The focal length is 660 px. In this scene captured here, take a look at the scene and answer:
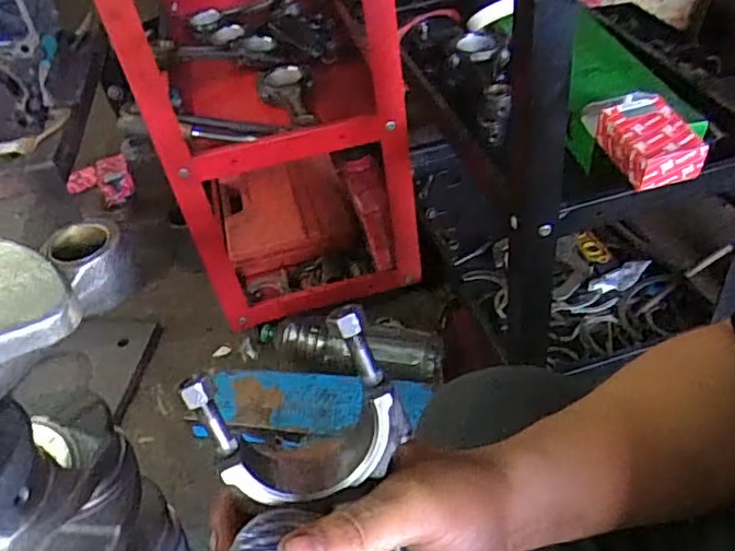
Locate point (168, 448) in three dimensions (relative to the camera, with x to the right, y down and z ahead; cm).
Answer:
(-31.1, 27.2, 102.9)

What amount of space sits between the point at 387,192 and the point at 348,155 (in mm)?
87

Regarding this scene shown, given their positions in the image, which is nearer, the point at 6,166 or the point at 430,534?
the point at 430,534

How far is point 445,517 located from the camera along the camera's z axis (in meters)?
0.264

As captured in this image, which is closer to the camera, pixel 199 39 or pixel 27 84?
pixel 27 84

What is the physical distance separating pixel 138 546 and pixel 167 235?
3.207 feet

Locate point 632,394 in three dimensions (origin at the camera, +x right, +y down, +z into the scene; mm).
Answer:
(152, 68, 376)

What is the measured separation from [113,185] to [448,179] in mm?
785

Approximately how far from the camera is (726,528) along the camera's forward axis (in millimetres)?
382

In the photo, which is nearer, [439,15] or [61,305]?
[61,305]

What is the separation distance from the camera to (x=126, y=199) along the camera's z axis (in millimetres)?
1521

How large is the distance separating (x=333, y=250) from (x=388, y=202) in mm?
203

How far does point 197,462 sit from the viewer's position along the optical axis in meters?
1.030

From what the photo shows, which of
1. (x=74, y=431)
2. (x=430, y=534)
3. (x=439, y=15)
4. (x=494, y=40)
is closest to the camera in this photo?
(x=430, y=534)

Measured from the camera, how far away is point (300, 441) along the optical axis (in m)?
0.988

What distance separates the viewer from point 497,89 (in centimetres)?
89.5

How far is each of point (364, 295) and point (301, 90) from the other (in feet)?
1.176

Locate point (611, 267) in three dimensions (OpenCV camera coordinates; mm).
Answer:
(410, -14, 1100)

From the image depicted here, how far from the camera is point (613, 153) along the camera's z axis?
758 millimetres

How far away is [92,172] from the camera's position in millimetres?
1572

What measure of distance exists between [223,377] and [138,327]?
29.0 centimetres

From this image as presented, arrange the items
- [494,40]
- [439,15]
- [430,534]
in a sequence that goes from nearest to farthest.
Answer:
[430,534], [494,40], [439,15]

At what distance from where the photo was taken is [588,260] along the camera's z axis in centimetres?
111.4
